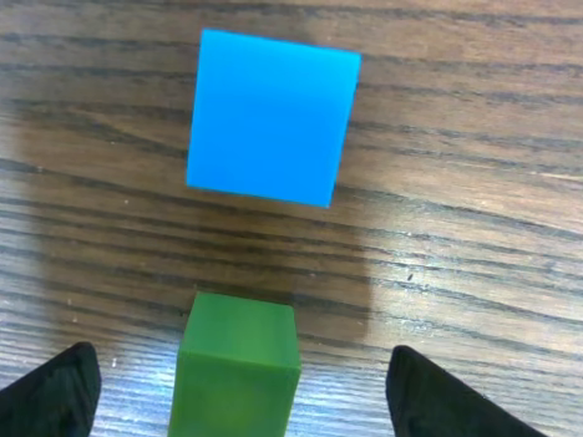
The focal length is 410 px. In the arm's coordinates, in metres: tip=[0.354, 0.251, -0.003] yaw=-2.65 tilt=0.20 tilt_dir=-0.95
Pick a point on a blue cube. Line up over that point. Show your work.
Blue cube: pixel (273, 115)
Where the gripper would land: (243, 353)
Gap right in the image ≈ 0.004 m
Gap up in the image ≈ 0.057 m
Image right, in the arm's axes = (cos(yaw), sin(yaw)) = (cos(-2.65), sin(-2.65)) = (-0.882, -0.472)
Image up, in the arm's axes = (-sin(yaw), cos(yaw)) = (0.472, -0.882)
Move = gap right * image right + gap up * image up = 0.004 * (-0.882, -0.472) + 0.057 * (0.472, -0.882) = (0.023, -0.052) m
Goal = tip + move = (0.354, 0.251) + (0.023, -0.052) = (0.377, 0.199) m
Distance to move = sqrt(0.023^2 + (-0.052)^2) = 0.057 m
Lined up to begin with (within 0.02 m)? 0.057 >= 0.02, so no
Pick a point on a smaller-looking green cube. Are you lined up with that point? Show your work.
Smaller-looking green cube: pixel (237, 371)
Where the gripper would land: (243, 353)
Gap right in the image ≈ -0.001 m
Gap up in the image ≈ 0.006 m (as if seen from straight overhead; perspective puts the point's pixel below the landing spot)
Image right, in the arm's axes = (cos(yaw), sin(yaw)) = (cos(-2.65), sin(-2.65)) = (-0.882, -0.472)
Image up, in the arm's axes = (-sin(yaw), cos(yaw)) = (0.472, -0.882)
Move = gap right * image right + gap up * image up = -0.001 * (-0.882, -0.472) + 0.006 * (0.472, -0.882) = (0.004, -0.005) m
Goal = tip + move = (0.354, 0.251) + (0.004, -0.005) = (0.358, 0.246) m
Distance to move = sqrt(0.004^2 + (-0.005)^2) = 0.006 m
Lined up (within 0.02 m)? 0.006 < 0.02, so yes
